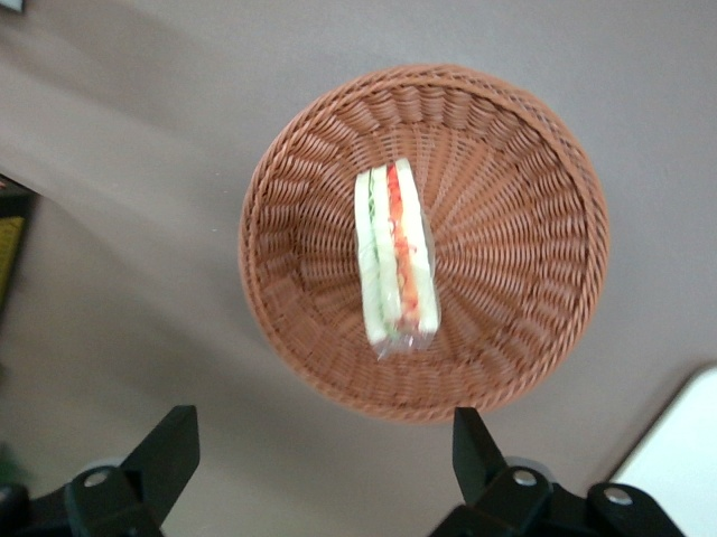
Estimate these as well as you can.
Operator: Between saying the reddish-brown wicker basket located at (527,224) is on the photo's right and saying it is on the photo's left, which is accurate, the second or the first?
Robot: The first.
Operator: If this photo were cut into a left photo and a right photo, which one, left or right, would the cream tray located at (686,448) mostly be missing from?
Robot: Left.
